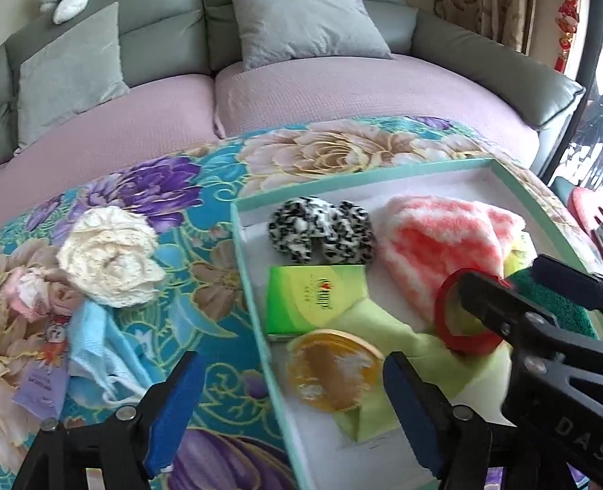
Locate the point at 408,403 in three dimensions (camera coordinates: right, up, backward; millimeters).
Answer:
(37, -52, -81)

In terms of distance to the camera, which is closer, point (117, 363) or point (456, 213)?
point (117, 363)

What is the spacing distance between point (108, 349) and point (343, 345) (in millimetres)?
152

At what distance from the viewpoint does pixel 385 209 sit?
23.7 cm

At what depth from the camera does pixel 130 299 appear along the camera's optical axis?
0.164 meters

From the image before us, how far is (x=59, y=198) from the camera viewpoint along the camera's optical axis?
313 millimetres

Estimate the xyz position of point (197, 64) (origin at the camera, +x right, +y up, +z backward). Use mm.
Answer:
(-313, 581, -735)

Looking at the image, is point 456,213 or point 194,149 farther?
point 194,149

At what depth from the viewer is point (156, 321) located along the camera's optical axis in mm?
190

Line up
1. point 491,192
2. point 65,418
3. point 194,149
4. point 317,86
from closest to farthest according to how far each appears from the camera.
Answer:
point 65,418 < point 491,192 < point 194,149 < point 317,86

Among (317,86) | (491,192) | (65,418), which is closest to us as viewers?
(65,418)

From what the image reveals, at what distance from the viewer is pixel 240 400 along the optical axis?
0.157 metres

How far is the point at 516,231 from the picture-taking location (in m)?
0.188

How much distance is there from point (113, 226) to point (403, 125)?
0.384 meters

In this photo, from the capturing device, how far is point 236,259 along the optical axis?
0.227 meters

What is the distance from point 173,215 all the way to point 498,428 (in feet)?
0.949

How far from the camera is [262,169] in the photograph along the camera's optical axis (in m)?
0.303

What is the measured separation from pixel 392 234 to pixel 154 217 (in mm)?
223

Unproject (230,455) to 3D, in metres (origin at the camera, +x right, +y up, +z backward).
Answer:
(-0.042, -0.125, -0.135)

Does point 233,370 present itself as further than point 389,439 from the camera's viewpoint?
Yes

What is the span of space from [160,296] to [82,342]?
94 mm

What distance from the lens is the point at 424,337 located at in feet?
0.473

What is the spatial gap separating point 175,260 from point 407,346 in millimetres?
191
